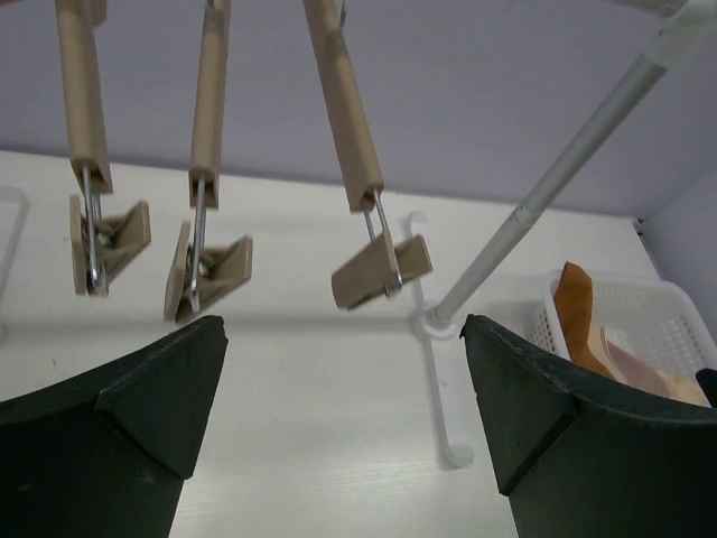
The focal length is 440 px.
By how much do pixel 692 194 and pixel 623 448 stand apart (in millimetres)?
963

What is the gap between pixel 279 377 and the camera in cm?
51.8

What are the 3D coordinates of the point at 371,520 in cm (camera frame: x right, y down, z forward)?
(1.0, 26.4, 46.9)

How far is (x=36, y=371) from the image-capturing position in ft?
1.466

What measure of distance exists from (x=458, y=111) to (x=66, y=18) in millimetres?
532

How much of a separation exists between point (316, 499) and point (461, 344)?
0.278m

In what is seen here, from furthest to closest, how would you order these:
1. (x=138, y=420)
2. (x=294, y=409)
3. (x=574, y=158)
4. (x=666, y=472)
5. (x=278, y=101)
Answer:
(x=278, y=101)
(x=294, y=409)
(x=574, y=158)
(x=138, y=420)
(x=666, y=472)

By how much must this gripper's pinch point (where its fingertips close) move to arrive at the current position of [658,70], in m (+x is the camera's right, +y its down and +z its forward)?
(0.192, -0.145, 0.122)

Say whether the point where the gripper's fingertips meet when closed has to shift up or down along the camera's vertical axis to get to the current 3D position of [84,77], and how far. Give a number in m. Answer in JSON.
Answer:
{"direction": "up", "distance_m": 0.095}

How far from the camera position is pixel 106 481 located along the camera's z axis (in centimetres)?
8.2

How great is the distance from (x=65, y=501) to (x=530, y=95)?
67.6 cm

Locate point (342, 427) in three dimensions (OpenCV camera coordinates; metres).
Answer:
(-0.023, 0.177, 0.510)

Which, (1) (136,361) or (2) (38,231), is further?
(2) (38,231)

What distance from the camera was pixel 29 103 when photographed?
21.41 inches

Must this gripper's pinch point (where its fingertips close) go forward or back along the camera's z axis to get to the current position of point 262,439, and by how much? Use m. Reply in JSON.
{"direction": "forward", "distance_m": 0.329}

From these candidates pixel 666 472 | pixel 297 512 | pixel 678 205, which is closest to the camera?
pixel 666 472

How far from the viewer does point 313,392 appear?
0.520 meters

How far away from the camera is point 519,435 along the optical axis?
0.102 metres

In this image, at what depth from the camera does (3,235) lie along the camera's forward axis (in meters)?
0.498

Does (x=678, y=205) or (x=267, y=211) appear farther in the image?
(x=678, y=205)

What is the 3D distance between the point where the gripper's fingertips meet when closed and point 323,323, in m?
0.424

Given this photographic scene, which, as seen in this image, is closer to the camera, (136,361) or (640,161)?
(136,361)

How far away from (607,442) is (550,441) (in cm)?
2.1

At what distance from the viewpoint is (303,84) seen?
0.565m

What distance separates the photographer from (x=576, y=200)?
83.4cm

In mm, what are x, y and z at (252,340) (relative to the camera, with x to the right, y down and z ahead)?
(-132, 78, 530)

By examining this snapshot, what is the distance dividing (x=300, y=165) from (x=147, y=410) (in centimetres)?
62.7
